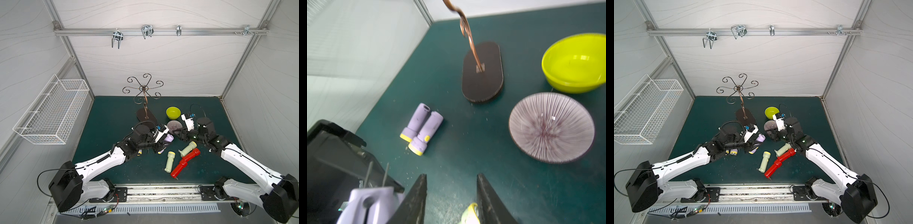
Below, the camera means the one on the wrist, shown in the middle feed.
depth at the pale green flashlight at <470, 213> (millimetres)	226
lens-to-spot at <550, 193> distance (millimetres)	229
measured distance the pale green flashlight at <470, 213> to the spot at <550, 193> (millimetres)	141
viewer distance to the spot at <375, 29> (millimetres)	545
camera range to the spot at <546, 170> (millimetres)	245
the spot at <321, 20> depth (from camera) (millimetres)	417
